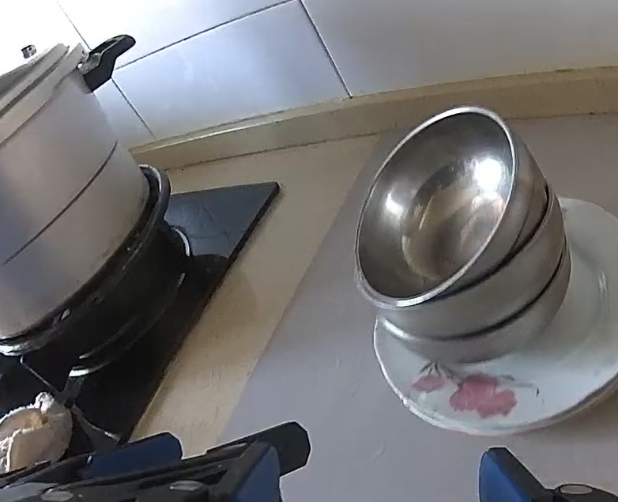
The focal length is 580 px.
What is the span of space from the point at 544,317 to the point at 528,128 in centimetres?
26.8

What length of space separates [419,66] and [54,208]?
0.356 m

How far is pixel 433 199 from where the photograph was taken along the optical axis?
12.56 inches

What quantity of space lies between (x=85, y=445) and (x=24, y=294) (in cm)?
14.1

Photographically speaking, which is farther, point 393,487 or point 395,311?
point 393,487

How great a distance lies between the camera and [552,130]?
0.484 meters

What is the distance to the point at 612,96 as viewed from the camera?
45.5 centimetres

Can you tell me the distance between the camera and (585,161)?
1.429 feet

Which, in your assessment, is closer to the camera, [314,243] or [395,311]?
[395,311]

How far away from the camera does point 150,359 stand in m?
0.507

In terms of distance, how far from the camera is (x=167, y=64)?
0.675 meters

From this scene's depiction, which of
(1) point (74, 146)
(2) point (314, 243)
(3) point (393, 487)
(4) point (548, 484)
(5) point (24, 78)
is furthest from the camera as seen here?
(2) point (314, 243)

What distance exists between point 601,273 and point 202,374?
314 millimetres

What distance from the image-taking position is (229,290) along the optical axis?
534 millimetres

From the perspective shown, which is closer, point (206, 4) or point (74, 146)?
point (74, 146)

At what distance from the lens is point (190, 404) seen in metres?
0.448

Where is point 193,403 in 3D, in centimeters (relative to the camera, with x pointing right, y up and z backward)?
(-9.4, -11.9, -44.8)

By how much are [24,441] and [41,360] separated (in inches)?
3.47

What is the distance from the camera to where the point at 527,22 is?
1.502ft

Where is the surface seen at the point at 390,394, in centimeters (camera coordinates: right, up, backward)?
(5.2, -9.1, -36.4)

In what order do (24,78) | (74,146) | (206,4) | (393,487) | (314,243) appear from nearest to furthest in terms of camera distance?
(393,487), (24,78), (74,146), (314,243), (206,4)

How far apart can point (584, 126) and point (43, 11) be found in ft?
2.182

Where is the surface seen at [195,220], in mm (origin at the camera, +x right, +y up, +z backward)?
(-127, 35, -649)
